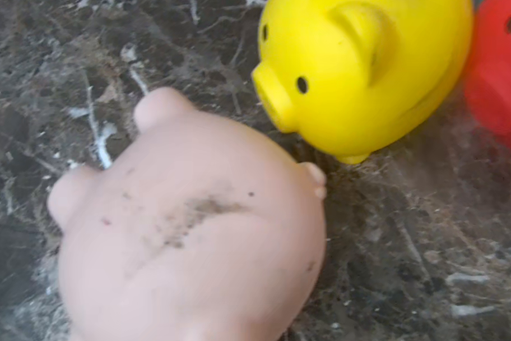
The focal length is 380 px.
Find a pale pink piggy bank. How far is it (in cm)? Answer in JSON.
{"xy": [194, 244], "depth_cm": 13.2}
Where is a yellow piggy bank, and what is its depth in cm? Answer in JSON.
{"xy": [365, 22], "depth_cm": 14.5}
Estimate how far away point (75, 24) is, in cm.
29.8
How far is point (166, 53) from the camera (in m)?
0.28
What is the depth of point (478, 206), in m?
0.23
